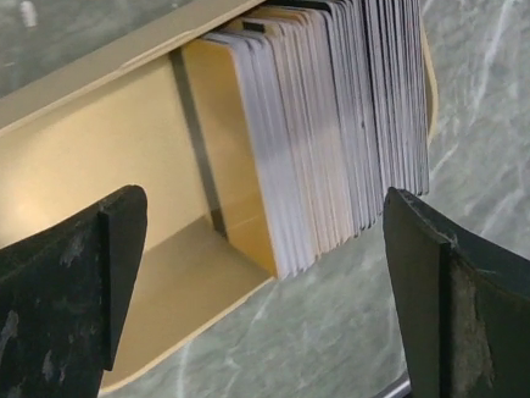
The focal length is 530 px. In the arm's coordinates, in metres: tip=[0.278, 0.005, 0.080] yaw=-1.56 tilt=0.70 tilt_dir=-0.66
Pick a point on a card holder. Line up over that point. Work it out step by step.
Card holder: at (96, 131)
Where the gripper would land: (183, 127)
Error right in the picture ≈ -0.033 m
Error up in the picture ≈ 0.003 m
Picture right, in the arm's axes = (cos(yaw), sin(yaw)) = (cos(-1.56), sin(-1.56)) = (0.011, -1.000)
Picture up, in the arm's axes = (-sin(yaw), cos(yaw)) = (1.000, 0.011)
Move = error right × picture right + error up × picture up = -0.033 × (0.011, -1.000) + 0.003 × (1.000, 0.011) = (0.003, 0.033) m
Target = tip + move = (0.278, 0.005) + (0.003, 0.033) = (0.281, 0.038) m
Length of the move = √(0.003² + 0.033²) = 0.033 m
Already lined up (within 0.02 m)? 0.033 ≥ 0.02, so no
